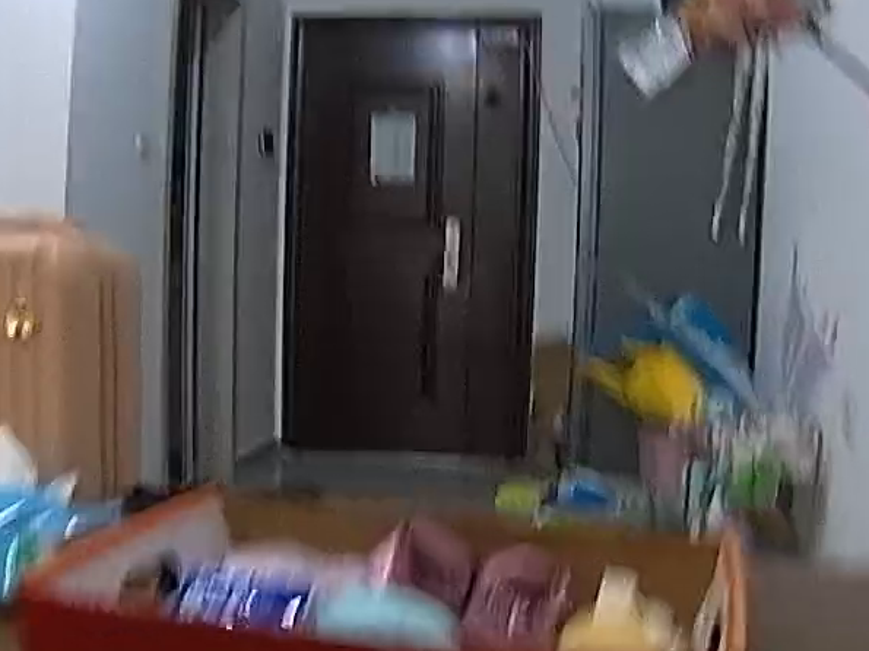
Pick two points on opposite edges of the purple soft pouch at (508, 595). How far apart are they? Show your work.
True span ≈ 5.7 cm
Edge pixels: (472, 591), (570, 602)
Span in pixels = √((570 - 472)² + (602 - 591)²) = 99 px
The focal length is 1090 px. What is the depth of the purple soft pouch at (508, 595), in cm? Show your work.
Depth = focal length × true span / span in pixels = 1090 × 5.7 / 99 = 62.8 cm
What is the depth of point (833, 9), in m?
2.124
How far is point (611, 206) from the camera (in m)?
3.189
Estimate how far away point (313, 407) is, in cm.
518.2
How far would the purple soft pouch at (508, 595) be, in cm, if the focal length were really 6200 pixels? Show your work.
Depth = focal length × true span / span in pixels = 6200 × 5.7 / 99 = 357.0 cm
